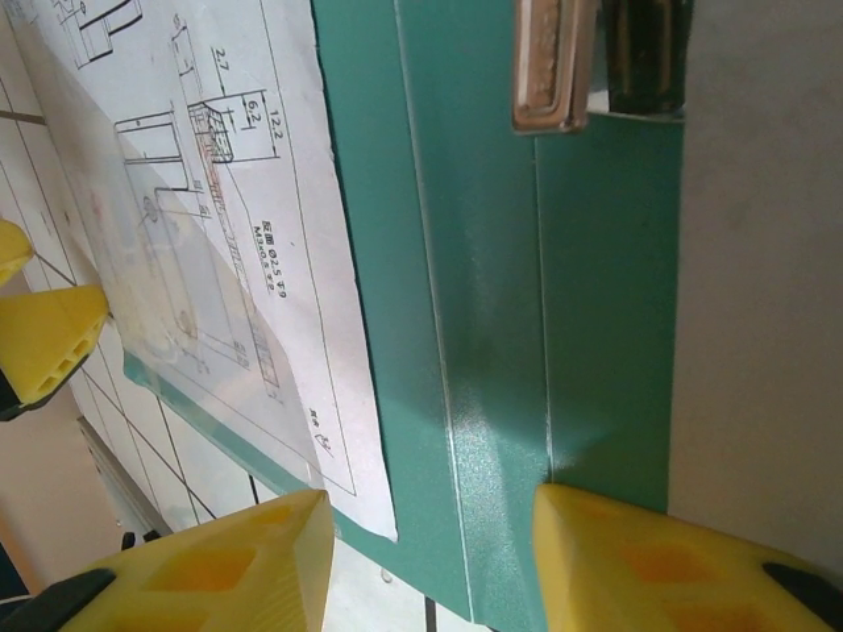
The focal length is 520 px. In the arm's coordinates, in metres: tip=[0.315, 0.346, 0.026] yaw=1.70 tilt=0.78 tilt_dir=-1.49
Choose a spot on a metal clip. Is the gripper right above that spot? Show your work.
Metal clip: at (553, 65)
Where the gripper would land: (473, 481)
Offset right in the picture ≈ 0.019 m
Offset up in the picture ≈ 0.071 m
Picture right, in the arm's axes = (cos(yaw), sin(yaw)) = (cos(1.70), sin(1.70)) = (-0.129, 0.992)
Picture up, in the arm's axes = (-sin(yaw), cos(yaw)) = (-0.992, -0.129)
Move = offset right × picture right + offset up × picture up = 0.019 × (-0.129, 0.992) + 0.071 × (-0.992, -0.129) = (-0.073, 0.010) m
Goal = tip + move = (0.315, 0.346) + (-0.073, 0.010) = (0.242, 0.356) m
Distance to move = √((-0.073)² + 0.010²) = 0.074 m
Lined up (within 0.02 m)? 0.074 ≥ 0.02, so no
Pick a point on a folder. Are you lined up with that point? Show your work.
Folder: at (474, 342)
Where the gripper would land: (473, 481)
Offset right in the picture ≈ 0.001 m
Offset up in the picture ≈ 0.030 m
Picture right, in the arm's axes = (cos(yaw), sin(yaw)) = (cos(1.70), sin(1.70)) = (-0.129, 0.992)
Picture up, in the arm's axes = (-sin(yaw), cos(yaw)) = (-0.992, -0.129)
Move = offset right × picture right + offset up × picture up = 0.001 × (-0.129, 0.992) + 0.030 × (-0.992, -0.129) = (-0.030, -0.003) m
Goal = tip + move = (0.315, 0.346) + (-0.030, -0.003) = (0.285, 0.343) m
Distance to move = √((-0.030)² + (-0.003)²) = 0.030 m
Lined up (within 0.02 m)? 0.030 ≥ 0.02, so no
